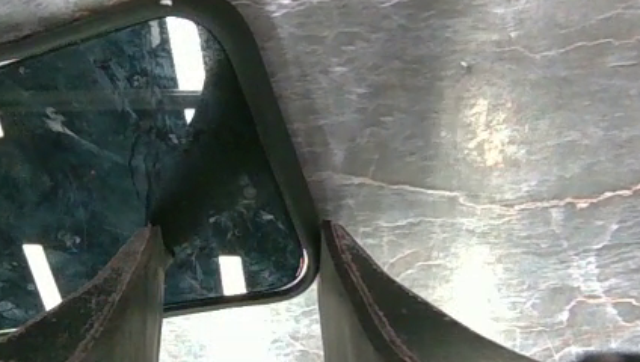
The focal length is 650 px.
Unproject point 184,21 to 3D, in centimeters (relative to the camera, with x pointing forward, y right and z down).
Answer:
(12.8, -2.7, -3.2)

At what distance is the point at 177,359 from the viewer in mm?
188

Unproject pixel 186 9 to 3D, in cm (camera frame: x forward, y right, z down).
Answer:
(12.7, -2.7, -3.4)

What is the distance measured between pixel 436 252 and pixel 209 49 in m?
0.07

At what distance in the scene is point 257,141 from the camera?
0.14 meters

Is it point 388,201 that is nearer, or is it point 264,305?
point 388,201

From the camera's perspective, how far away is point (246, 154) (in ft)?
0.46

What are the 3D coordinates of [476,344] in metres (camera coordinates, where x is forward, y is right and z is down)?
(0.085, 0.019, 0.021)

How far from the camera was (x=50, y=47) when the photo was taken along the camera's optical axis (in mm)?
133

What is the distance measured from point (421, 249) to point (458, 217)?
0.040 ft

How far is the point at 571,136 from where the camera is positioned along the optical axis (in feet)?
0.46

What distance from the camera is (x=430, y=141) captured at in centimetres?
14.2

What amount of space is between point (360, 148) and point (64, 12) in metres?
0.07

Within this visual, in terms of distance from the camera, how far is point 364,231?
0.513 ft

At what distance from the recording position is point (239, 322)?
0.18m

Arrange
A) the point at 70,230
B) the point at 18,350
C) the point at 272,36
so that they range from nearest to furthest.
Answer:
1. the point at 18,350
2. the point at 272,36
3. the point at 70,230

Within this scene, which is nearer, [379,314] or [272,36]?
[379,314]

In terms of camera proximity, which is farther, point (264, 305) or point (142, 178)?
point (264, 305)

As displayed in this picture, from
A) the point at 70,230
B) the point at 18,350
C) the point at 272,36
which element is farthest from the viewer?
the point at 70,230

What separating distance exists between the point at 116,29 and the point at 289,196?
2.02 inches

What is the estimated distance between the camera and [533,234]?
0.15 m

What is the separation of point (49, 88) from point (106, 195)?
0.03 meters

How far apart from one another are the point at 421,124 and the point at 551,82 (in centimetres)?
2.6
